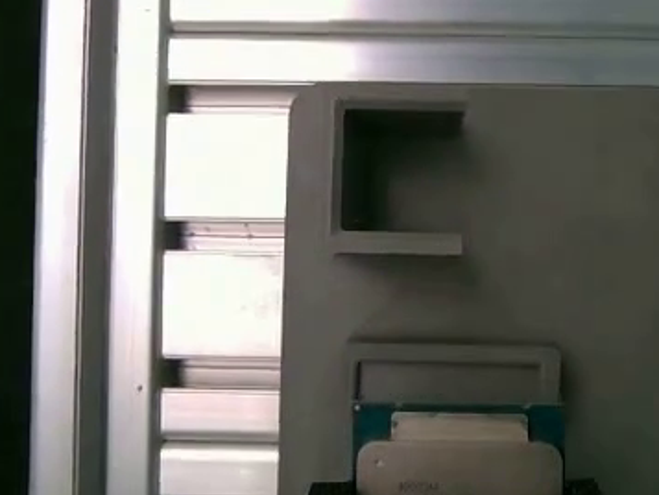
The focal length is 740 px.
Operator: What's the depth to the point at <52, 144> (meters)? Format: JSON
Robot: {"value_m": 0.222}
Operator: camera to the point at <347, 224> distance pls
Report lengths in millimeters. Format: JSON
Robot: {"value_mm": 176}
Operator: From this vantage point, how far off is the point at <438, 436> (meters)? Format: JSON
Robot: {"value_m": 0.153}
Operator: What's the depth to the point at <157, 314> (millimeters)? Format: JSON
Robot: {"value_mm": 221}
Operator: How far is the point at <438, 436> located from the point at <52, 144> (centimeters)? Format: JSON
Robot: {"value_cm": 14.2}
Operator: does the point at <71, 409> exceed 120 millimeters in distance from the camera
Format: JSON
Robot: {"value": true}
